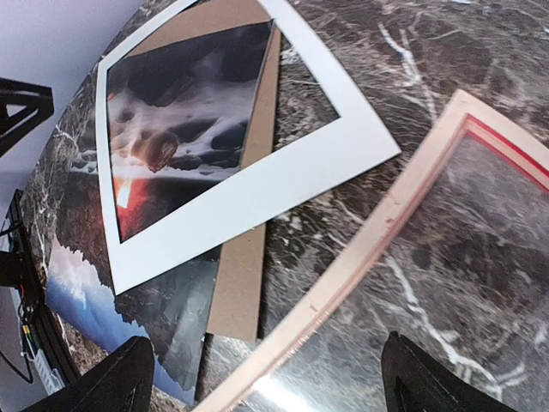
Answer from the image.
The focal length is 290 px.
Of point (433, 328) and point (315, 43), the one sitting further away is point (315, 43).
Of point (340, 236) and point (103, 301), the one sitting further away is point (103, 301).
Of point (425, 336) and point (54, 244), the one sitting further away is point (54, 244).
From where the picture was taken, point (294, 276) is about 215 millimeters away.
